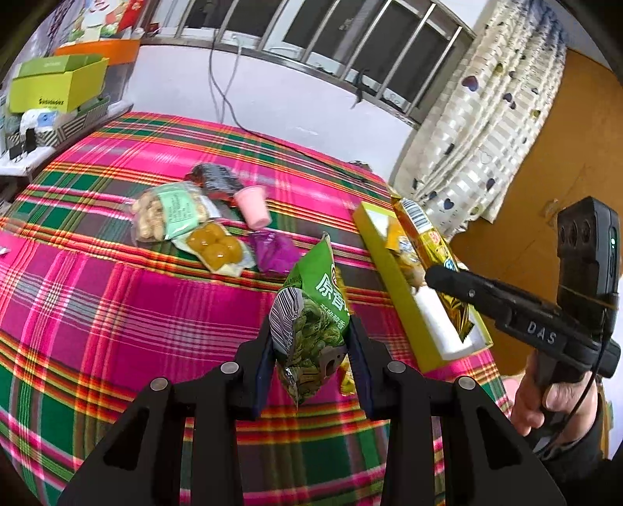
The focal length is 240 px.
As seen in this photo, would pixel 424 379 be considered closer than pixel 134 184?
Yes

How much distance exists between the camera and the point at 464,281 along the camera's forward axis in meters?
0.138

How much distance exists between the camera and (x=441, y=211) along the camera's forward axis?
34.92 inches

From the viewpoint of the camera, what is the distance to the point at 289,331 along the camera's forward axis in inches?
3.65

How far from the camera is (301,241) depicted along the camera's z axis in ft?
0.986

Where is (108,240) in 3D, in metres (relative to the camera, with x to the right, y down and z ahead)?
(-0.200, -0.020, 0.176)

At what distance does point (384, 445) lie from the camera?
0.508 feet

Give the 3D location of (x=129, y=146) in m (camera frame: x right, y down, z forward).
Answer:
(-0.313, -0.200, 0.293)

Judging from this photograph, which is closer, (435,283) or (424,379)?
(424,379)

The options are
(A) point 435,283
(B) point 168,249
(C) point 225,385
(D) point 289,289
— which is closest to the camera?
(C) point 225,385

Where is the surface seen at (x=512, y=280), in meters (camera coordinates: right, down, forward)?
(0.837, 0.081, 0.725)

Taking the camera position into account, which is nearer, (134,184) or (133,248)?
(133,248)

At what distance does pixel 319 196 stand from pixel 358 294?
0.690ft

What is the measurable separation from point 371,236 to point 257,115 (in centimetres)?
58.5

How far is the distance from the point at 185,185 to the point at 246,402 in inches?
9.48

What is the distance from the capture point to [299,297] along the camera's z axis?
0.317 ft

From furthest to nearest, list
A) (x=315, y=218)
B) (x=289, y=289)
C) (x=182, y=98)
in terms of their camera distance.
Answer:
(x=182, y=98) → (x=315, y=218) → (x=289, y=289)

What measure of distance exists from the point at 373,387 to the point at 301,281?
0.055 meters

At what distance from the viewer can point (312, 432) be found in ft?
0.484

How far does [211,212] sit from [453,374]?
13.61 inches

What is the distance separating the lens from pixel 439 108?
60.1cm

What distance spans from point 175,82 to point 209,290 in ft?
2.409

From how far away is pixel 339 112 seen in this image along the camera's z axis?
2.236 ft
